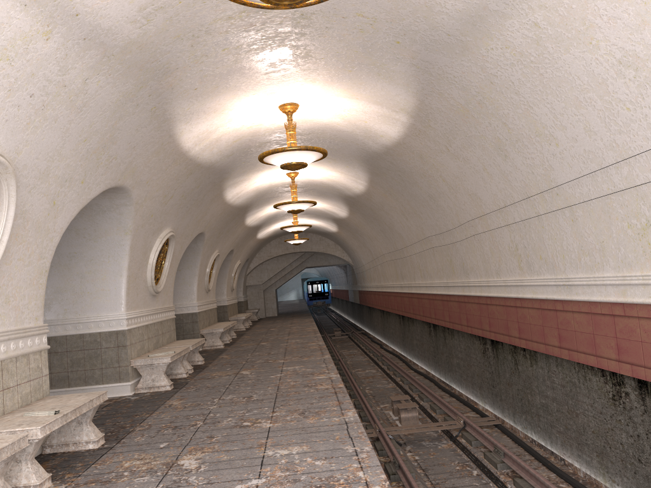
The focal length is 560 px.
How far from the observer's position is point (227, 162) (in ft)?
33.2

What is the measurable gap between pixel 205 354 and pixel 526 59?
10.5 meters

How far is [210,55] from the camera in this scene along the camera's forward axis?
5915mm

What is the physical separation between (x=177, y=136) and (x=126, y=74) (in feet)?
7.27

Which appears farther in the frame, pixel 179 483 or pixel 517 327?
pixel 517 327

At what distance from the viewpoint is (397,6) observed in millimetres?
5136

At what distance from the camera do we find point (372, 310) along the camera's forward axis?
24188 millimetres

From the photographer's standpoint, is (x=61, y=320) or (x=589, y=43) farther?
(x=61, y=320)

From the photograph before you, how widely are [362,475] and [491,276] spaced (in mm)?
5247

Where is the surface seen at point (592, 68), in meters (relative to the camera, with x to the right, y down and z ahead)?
(2.07, -1.36, 4.36)

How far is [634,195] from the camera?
15.5ft

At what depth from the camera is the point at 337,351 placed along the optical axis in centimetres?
1966

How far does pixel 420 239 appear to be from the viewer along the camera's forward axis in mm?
12457

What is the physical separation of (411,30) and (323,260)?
80.3 feet

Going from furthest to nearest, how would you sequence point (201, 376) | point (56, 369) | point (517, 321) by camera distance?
point (201, 376) → point (56, 369) → point (517, 321)

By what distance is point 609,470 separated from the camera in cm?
585

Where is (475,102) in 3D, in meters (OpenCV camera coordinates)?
(1.65, -1.55, 6.18)

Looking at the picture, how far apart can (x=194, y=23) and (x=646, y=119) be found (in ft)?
12.7

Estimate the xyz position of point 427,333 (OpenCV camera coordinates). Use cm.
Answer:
(251, 219, 1385)

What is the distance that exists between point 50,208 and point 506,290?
591cm

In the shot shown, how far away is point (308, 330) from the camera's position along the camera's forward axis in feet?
58.8

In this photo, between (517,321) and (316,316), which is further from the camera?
(316,316)

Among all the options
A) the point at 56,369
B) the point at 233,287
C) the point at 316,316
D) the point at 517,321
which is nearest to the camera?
the point at 517,321
